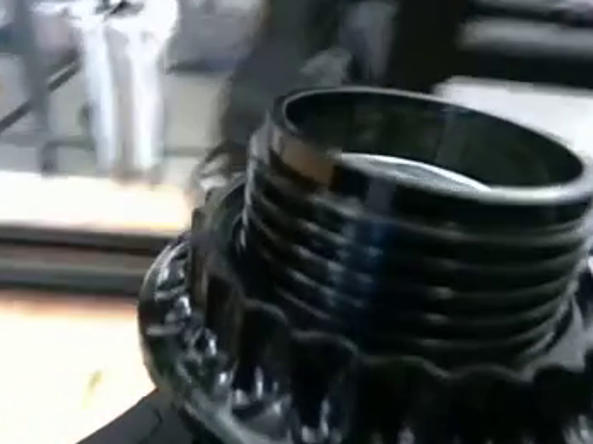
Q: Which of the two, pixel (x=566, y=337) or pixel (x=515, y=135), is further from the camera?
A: Pixel (x=515, y=135).
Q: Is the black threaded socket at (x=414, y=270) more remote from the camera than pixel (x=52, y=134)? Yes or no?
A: No.
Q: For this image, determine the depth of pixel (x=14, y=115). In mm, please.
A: 2359mm.
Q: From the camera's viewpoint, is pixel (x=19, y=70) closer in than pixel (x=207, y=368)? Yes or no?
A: No.
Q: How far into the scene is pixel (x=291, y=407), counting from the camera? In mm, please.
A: 55mm.
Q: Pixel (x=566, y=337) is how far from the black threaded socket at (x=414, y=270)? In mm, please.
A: 22mm.
